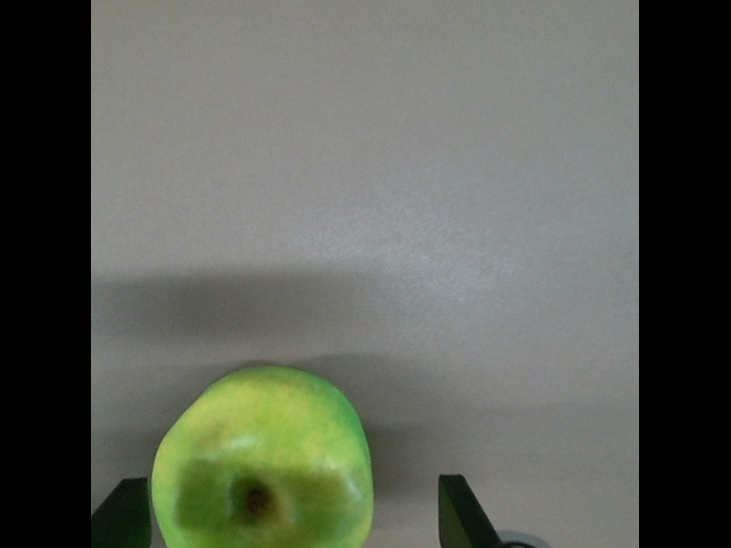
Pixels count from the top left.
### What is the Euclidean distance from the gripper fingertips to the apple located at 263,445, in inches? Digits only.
0.7

